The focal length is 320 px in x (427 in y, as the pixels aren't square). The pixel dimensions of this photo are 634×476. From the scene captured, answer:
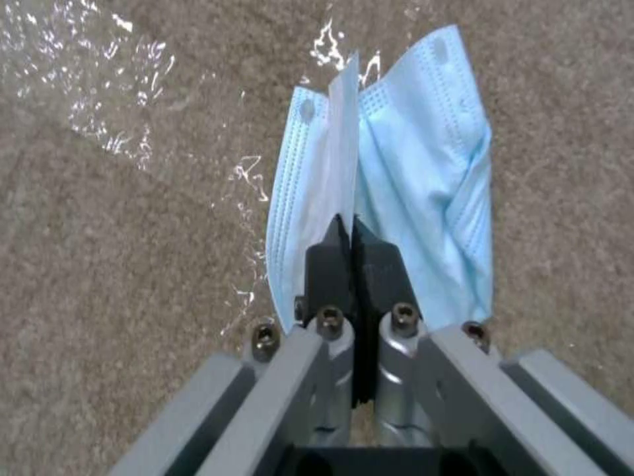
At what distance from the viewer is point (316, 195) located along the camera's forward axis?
147 mm

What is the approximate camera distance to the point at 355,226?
0.441ft

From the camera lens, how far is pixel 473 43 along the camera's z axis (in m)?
0.151

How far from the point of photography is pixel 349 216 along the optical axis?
0.130 meters

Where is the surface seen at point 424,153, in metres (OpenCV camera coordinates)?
(0.048, -0.029, 0.146)

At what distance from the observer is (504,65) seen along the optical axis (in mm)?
151

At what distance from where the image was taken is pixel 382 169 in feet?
0.494

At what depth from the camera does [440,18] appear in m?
0.152

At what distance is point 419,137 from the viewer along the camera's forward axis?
0.482 feet

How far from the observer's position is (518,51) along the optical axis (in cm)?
15.1
